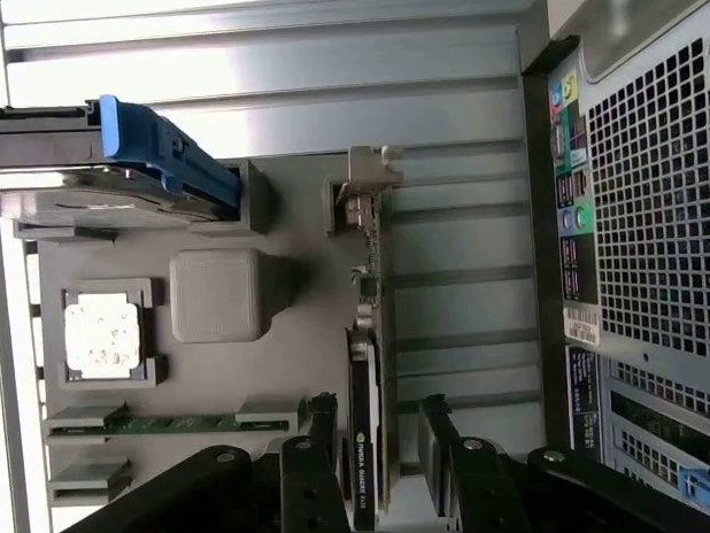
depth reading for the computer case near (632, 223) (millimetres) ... 198
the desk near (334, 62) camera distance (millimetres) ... 279
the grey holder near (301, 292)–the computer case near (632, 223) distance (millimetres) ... 177
